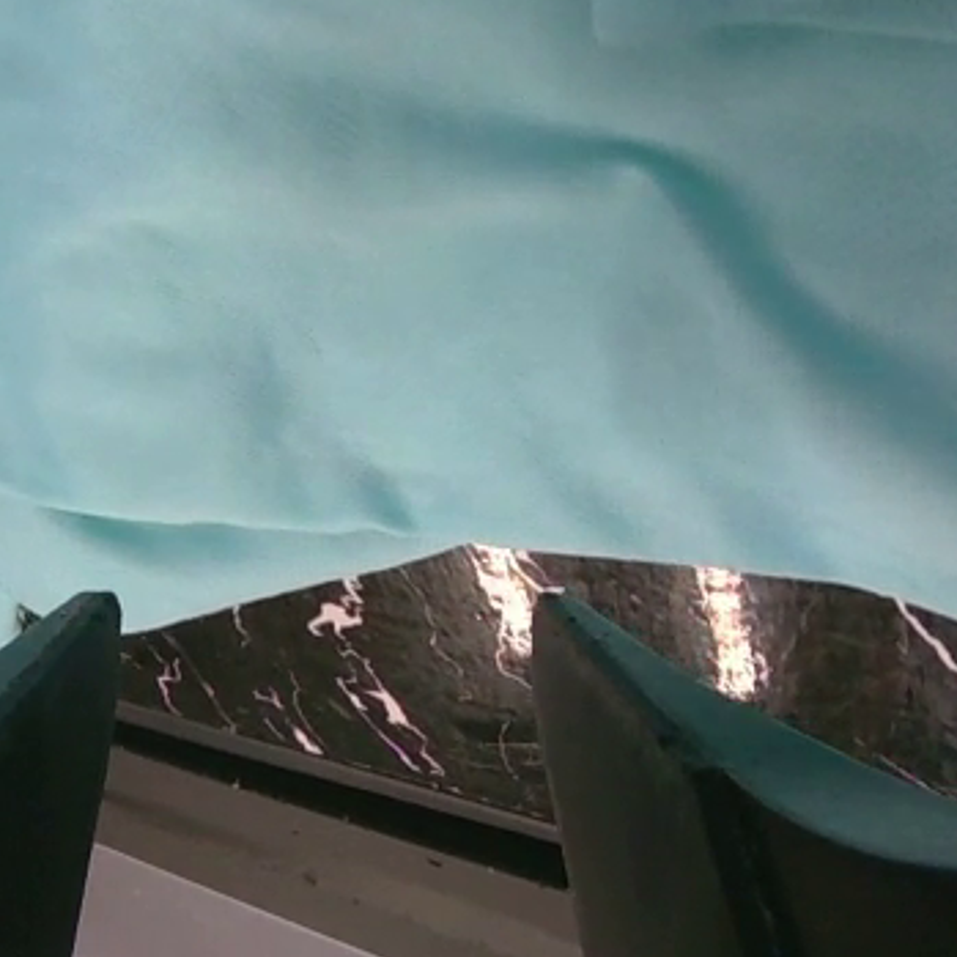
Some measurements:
Tell me whether the cloth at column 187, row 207 is left or right of the end effector.
Easy: left.
How far away from the viewer does the cloth sit (centimeters)?
17.7 cm or so.
